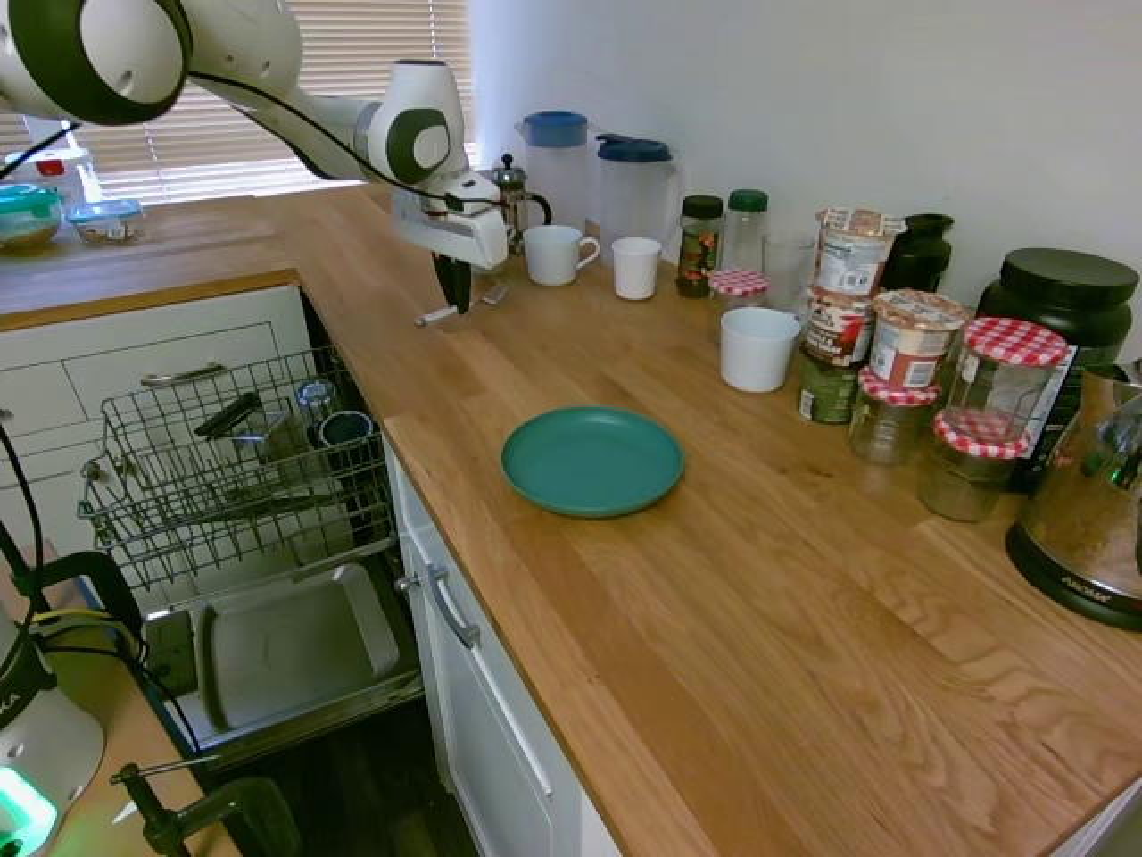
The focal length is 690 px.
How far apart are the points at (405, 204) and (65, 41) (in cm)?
58.6
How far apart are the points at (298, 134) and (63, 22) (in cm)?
40.3
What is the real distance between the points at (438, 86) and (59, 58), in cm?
48.6
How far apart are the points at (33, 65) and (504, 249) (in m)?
0.578
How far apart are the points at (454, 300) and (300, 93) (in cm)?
35.3
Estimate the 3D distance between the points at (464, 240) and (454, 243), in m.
0.025
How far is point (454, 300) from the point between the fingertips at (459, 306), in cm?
1.4
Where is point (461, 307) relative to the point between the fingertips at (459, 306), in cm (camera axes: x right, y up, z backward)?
0.5, -0.5, 1.4
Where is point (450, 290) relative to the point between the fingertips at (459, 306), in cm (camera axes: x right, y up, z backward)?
-1.0, 2.0, 2.4
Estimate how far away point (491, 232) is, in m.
0.924
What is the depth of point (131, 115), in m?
0.459
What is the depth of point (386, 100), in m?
0.804
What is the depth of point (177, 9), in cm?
46.7
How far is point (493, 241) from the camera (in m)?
0.930
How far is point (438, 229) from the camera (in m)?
0.973
